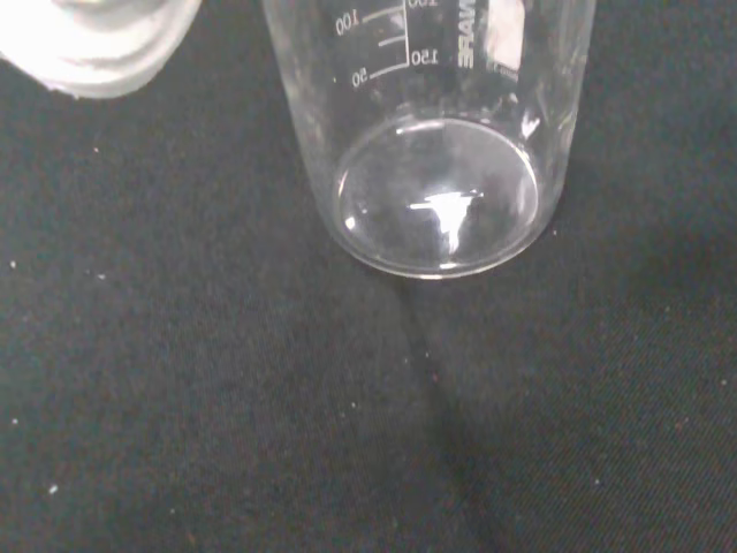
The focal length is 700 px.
Could you estimate how far point column 661, row 341 is from the camera?
A) 74 cm
B) 162 cm
C) 34 cm
D) 16 cm

D)

quick q: point column 171, row 522 farther from cam than point column 306, row 260?
A) Yes
B) No

B)

Give the depth of point column 278, row 343 relative to the camera.
A) 30 cm
B) 16 cm

B)

I want to know how far point column 159, row 489 is from the camera.
A) 22 cm
B) 15 cm

B)

